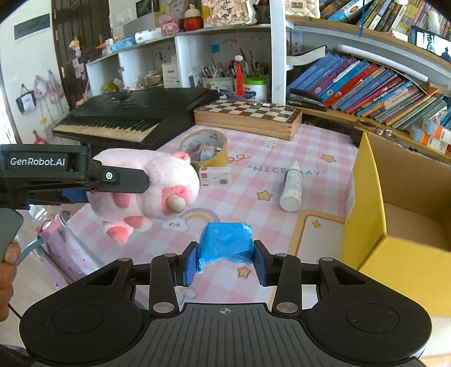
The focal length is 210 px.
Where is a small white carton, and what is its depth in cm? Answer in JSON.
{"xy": [216, 176], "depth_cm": 36.1}
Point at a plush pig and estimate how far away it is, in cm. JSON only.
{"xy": [149, 183], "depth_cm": 15.9}
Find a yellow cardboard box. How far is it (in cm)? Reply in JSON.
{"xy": [366, 214], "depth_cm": 18.2}
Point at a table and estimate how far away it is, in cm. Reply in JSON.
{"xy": [324, 147], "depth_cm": 47.3}
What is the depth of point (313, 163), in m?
0.42
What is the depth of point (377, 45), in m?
0.40
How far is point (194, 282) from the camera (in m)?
0.23
